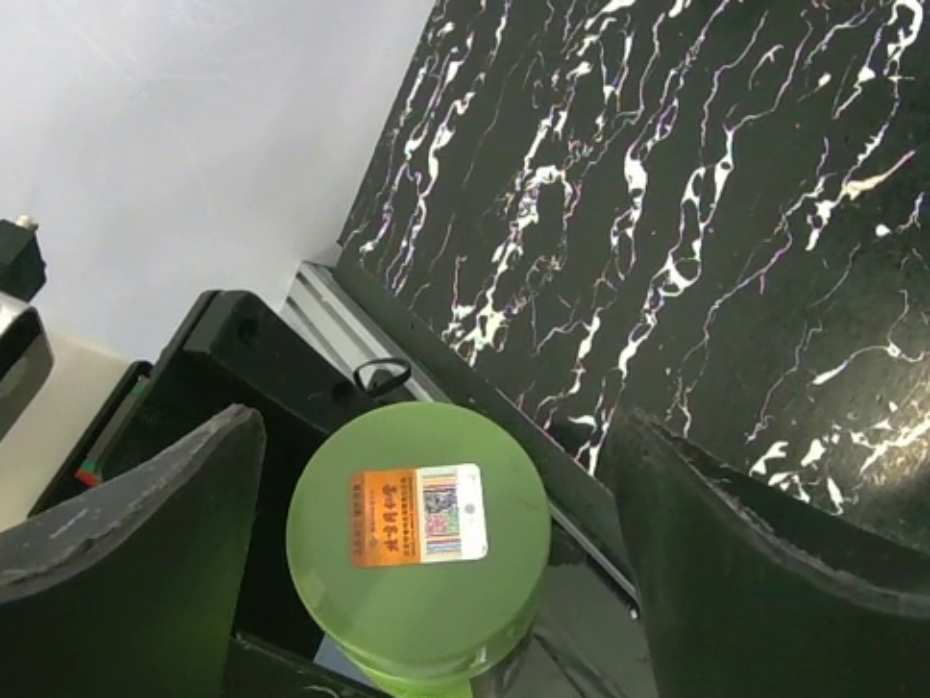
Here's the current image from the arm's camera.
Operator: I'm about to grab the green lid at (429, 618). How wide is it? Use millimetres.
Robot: 49
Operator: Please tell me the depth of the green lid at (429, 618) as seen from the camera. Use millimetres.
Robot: 134
